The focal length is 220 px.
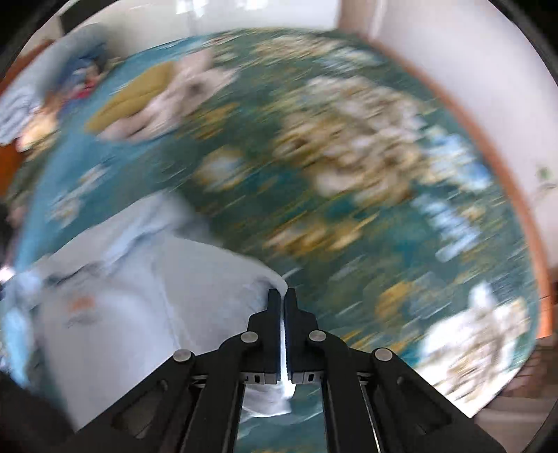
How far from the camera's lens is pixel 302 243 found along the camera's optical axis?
0.850 feet

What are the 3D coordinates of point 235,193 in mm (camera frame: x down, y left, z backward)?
(-64, 60, -288)

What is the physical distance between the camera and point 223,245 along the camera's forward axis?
25.8cm

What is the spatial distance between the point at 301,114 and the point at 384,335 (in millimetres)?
395

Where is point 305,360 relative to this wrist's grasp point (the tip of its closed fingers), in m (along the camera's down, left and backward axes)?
(0.008, -0.009, 0.059)

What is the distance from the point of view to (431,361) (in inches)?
7.58

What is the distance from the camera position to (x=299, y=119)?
0.359 m

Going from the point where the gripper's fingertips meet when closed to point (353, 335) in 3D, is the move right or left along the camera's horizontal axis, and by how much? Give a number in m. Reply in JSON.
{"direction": "right", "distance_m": 0.082}

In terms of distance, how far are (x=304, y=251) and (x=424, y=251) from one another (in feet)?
0.579

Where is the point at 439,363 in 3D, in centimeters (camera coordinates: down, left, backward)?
(16.5, -21.4, -19.0)

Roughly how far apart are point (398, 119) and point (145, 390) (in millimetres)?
560

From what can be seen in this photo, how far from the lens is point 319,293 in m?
0.234

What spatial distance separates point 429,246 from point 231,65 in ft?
2.289

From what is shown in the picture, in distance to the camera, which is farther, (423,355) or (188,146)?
(188,146)

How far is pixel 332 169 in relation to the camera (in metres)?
0.308

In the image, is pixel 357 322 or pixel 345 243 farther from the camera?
pixel 345 243

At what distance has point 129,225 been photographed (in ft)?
0.743

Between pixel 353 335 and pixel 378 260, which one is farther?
pixel 378 260

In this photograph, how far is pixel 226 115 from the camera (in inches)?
14.46

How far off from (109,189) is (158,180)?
12.1cm

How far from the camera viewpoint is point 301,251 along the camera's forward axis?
25.5cm

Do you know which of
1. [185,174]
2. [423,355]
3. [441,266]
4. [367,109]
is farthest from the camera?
[367,109]

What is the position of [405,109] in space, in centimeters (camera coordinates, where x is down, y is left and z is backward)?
(-33.6, -32.5, -40.4)

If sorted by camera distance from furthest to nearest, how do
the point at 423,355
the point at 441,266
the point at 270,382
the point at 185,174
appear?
1. the point at 185,174
2. the point at 441,266
3. the point at 423,355
4. the point at 270,382

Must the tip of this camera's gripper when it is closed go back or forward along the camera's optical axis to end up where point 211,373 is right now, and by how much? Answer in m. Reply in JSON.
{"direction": "back", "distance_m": 0.072}

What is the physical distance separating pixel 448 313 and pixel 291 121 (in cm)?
41.3

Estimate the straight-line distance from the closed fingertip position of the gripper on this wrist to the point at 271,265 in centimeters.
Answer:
11.9
